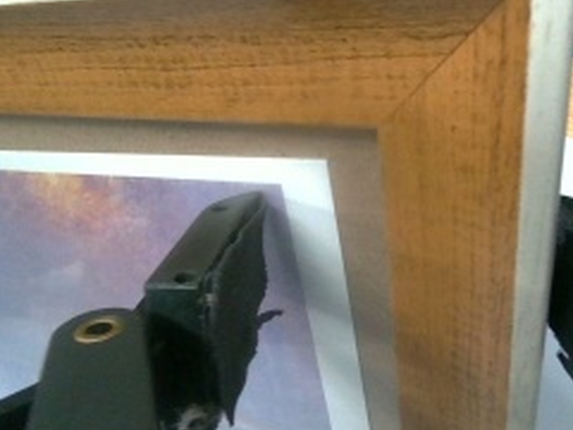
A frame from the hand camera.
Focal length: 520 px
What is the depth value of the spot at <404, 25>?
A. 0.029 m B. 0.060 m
B
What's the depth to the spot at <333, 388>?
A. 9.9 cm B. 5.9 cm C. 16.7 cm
A
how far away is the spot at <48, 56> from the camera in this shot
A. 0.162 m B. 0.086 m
B
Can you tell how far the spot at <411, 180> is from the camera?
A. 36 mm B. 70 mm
B
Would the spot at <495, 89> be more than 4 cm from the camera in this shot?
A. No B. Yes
B
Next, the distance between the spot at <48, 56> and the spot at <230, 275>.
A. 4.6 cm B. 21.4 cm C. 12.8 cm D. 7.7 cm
A
